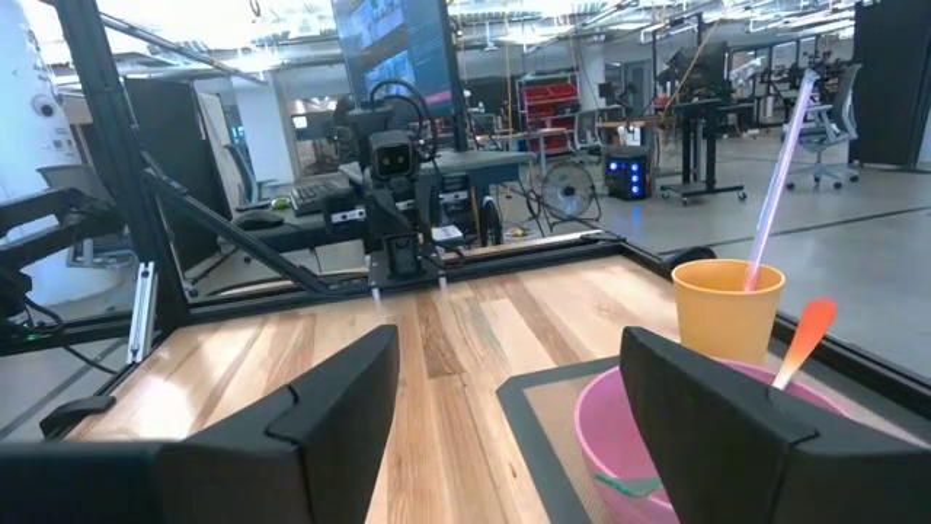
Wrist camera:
wrist-cam TCP alignment to the bowl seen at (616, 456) = right 0.089 m, down 0.174 m
side shift to align with the slim purple utensil seen at (777, 182) = right 0.247 m
the orange-handled utensil seen at (819, 312) along-axis offset from fingertips = 0.189 m
the cup forward separation from the jaw tips along the gripper's axis = 0.232 m
the cup horizontal offset from tool tip = right 0.188 m
the slim purple utensil seen at (777, 182) distance to camera = 0.390 m
the orange-handled utensil seen at (819, 312) offset from gripper (L/R) = right 0.226 m
